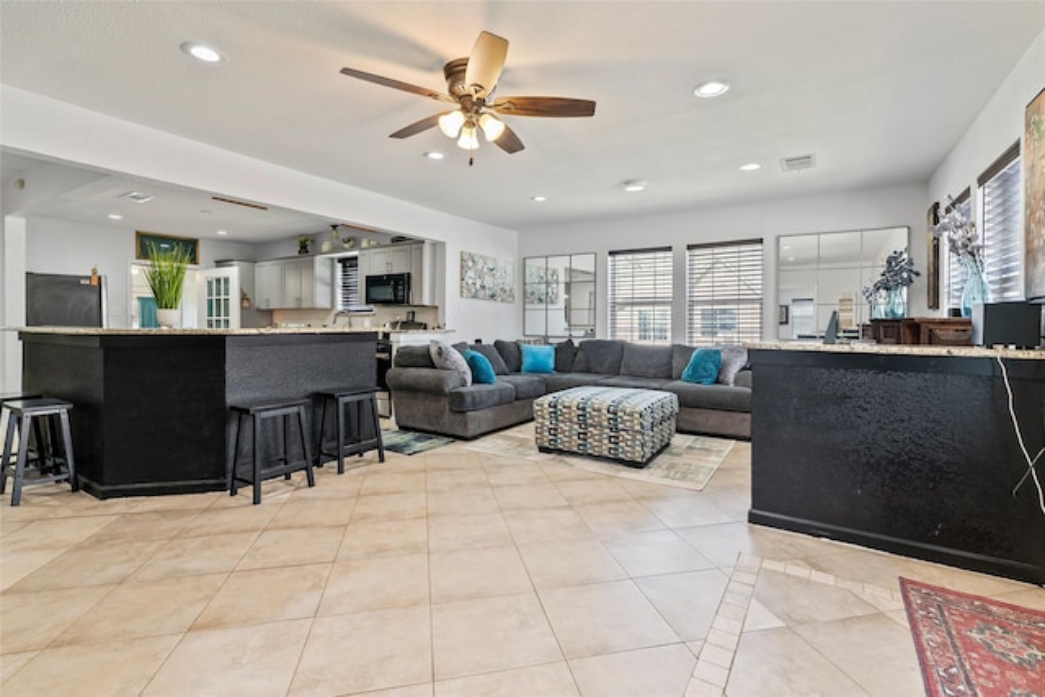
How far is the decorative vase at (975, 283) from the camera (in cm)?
275.4
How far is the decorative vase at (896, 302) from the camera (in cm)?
432.8
